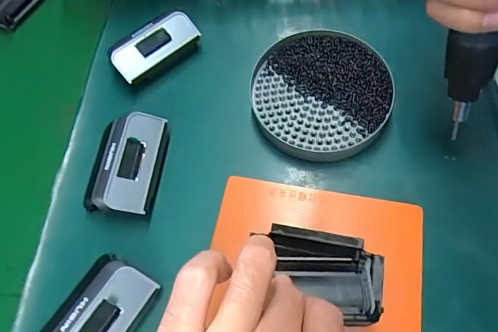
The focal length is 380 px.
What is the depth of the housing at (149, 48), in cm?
33.7
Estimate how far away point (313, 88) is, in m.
0.307
